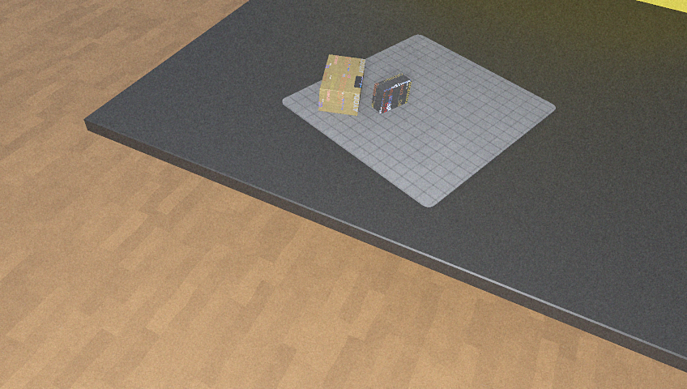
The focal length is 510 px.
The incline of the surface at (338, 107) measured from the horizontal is 90 degrees.
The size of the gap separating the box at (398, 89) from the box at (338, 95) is 0.02m.
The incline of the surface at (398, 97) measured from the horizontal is 90 degrees.
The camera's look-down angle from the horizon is 46 degrees.
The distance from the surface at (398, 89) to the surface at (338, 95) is 0.11m.
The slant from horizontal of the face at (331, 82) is 0 degrees.
